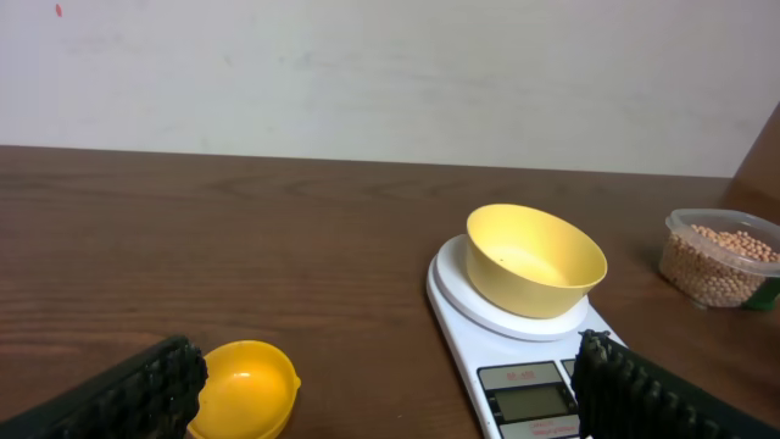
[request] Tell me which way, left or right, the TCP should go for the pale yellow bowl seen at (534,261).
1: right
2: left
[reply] 1
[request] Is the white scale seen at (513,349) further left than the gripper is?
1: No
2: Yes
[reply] 1
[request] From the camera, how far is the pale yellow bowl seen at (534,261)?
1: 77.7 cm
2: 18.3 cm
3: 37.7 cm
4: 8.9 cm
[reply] 3
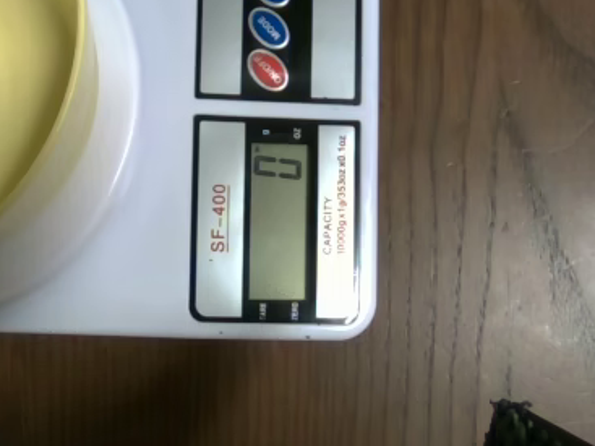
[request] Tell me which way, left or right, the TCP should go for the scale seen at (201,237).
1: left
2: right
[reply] 1
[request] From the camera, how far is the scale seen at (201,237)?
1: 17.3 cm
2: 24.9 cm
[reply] 1
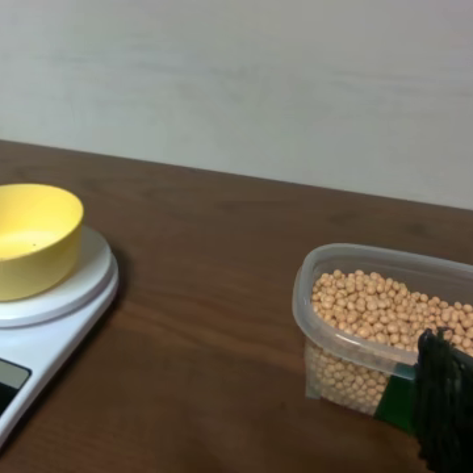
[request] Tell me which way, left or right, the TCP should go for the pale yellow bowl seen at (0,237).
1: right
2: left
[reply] 2
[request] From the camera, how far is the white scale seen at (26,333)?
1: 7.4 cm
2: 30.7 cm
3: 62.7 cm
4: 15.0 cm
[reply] 2
